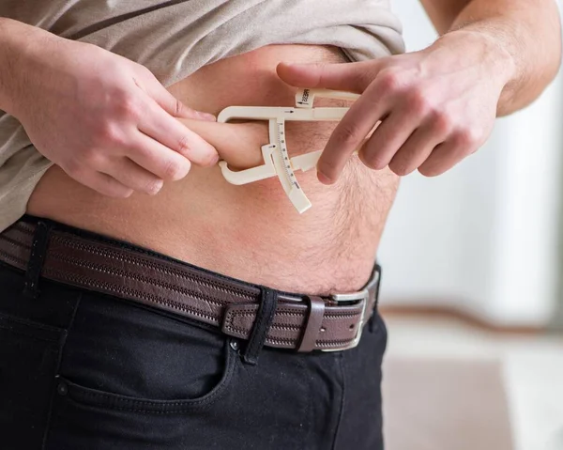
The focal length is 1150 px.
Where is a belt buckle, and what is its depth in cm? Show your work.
Position in the image: (364, 309)
Endpoints: (341, 350), (378, 269)
Apparent size = sqrt((378 - 341)**2 + (350 - 269)**2) = 89 px
Real size ~ 6.7 cm
Depth = focal length * real size / apparent size = 1150 * 6.7 / 89 = 86.6 cm
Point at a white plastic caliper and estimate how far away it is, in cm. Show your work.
Position in the image: (279, 140)
Endpoints: (247, 183), (324, 89)
Apparent size = sqrt((324 - 247)**2 + (183 - 89)**2) = 122 px
Real size ~ 8.1 cm
Depth = focal length * real size / apparent size = 1150 * 8.1 / 122 = 76.4 cm
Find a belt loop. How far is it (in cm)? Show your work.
Position in the image: (37, 259)
Endpoints: (29, 298), (44, 221)
Apparent size = sqrt((44 - 29)**2 + (298 - 221)**2) = 78 px
Real size ~ 5.2 cm
Depth = focal length * real size / apparent size = 1150 * 5.2 / 78 = 76.7 cm
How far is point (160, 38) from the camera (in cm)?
76.7
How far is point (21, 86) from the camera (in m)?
0.717
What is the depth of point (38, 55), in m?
0.708
